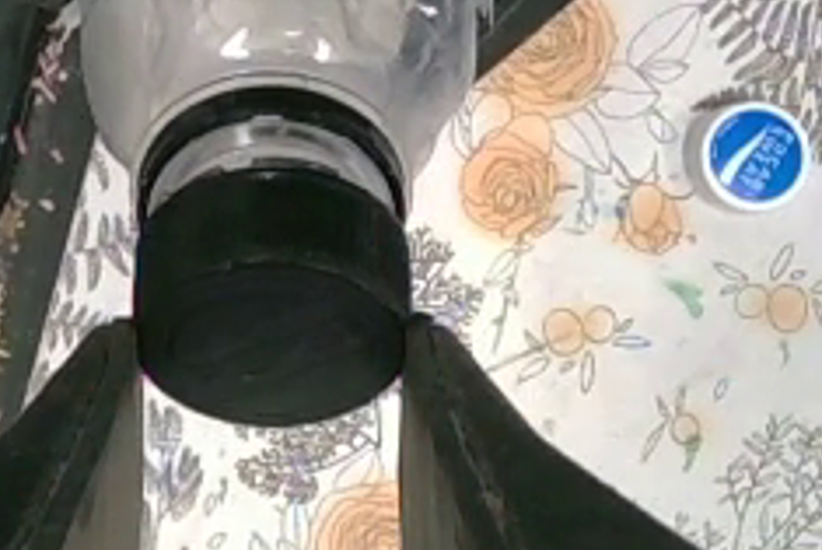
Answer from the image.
Please work out how wide the blue bottle cap at pixel (753, 152) is. In centimeters, please. Digits only. Answer: 2.8
Is the black cap at pixel (271, 267) more than 6 centimetres in width? True or false? Answer: false
Checking: how far is the black cap at pixel (271, 267) from my camera right now? In centimeters, please. Digits only. Answer: 13.6
Work out how far the blue bottle cap at pixel (753, 152) is from the camera's viewpoint. In centimeters, please. Digits only. Answer: 36.0
